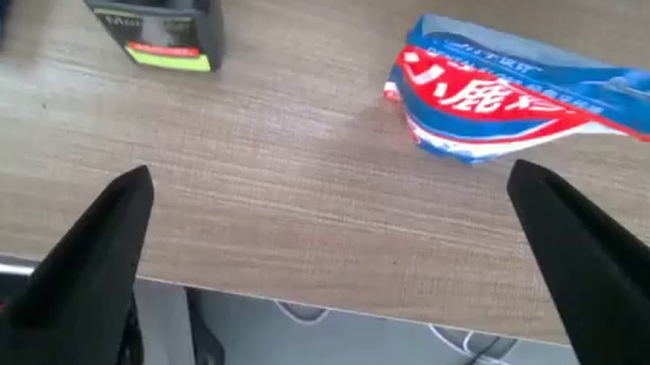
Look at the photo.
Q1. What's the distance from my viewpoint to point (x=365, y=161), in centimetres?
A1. Somewhere near 35.2 centimetres.

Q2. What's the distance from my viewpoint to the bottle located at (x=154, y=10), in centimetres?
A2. Somewhere near 24.2 centimetres.

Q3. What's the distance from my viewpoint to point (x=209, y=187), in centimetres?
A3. Somewhere near 33.0 centimetres.

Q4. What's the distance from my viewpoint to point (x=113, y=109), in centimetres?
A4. Somewhere near 32.2 centimetres.

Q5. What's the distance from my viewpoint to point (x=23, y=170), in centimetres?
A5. Somewhere near 30.8 centimetres.

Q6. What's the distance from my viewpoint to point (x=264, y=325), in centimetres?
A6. Somewhere near 103.4 centimetres.

